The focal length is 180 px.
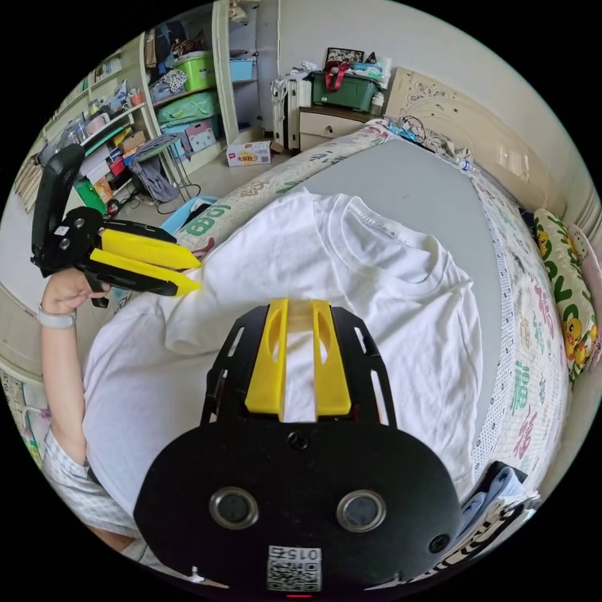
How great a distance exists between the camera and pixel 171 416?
14.5 centimetres

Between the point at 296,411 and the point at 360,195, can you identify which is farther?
the point at 360,195

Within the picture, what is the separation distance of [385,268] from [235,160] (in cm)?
193.7

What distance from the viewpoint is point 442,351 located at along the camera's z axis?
0.611 feet

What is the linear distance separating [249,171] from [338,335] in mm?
1848

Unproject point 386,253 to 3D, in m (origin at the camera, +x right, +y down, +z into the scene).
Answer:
(0.131, -0.082, 0.250)

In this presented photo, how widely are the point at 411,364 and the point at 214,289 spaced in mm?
261

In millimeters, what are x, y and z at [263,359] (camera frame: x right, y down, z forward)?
(-18, 24, 77)

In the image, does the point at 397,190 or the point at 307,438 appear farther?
the point at 397,190

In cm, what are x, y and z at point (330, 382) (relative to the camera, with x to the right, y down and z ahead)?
(1.1, 3.1, 6.8)

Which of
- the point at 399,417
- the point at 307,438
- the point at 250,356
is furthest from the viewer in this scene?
the point at 399,417

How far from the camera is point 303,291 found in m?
0.220

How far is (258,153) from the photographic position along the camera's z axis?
1291mm

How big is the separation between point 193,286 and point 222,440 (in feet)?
0.660

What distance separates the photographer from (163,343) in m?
0.178

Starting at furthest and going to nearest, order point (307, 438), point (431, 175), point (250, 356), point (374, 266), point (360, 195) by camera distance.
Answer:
point (431, 175), point (360, 195), point (374, 266), point (250, 356), point (307, 438)

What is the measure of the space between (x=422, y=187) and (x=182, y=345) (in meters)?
0.673

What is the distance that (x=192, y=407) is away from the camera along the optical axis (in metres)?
0.153

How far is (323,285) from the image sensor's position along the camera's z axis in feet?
0.739

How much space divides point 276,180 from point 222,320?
0.363 meters

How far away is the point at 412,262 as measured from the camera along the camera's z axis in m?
0.244

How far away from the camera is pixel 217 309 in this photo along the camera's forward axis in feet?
0.670

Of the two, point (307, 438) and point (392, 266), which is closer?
point (307, 438)
